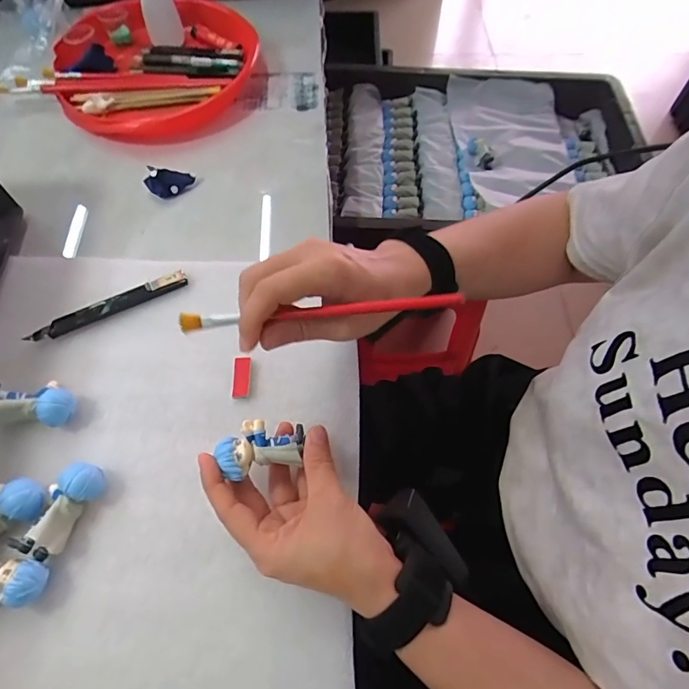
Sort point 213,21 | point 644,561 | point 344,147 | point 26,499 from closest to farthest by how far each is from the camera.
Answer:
point 644,561, point 26,499, point 213,21, point 344,147

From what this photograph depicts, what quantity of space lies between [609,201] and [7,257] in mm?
522

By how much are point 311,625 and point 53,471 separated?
0.22 m

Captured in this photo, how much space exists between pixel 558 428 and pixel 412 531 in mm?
124

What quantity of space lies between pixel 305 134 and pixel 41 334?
34.5cm

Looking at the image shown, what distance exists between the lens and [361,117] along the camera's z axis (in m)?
0.80

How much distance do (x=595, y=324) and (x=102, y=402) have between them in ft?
1.23

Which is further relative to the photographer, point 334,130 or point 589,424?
point 334,130

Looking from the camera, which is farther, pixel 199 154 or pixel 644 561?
pixel 199 154

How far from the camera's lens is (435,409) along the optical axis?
0.55m

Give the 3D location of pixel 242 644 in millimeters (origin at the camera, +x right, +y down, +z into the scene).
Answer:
(-64, 189, 278)

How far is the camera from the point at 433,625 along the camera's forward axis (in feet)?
0.83

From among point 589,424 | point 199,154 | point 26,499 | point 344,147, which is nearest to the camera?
point 589,424

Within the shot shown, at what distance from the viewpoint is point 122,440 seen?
339 millimetres

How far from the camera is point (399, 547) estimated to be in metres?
0.30

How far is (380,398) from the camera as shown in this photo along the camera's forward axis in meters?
0.56

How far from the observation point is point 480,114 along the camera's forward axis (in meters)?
0.80

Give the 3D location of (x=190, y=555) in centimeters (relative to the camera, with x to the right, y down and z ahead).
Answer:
(-10.7, 14.6, 30.5)

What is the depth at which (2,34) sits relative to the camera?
1.994 feet

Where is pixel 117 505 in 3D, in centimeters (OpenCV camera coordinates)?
(-16.4, 11.6, 31.8)

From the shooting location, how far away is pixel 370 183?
726 mm

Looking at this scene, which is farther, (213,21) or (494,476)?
(213,21)

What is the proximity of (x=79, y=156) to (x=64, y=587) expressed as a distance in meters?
0.44
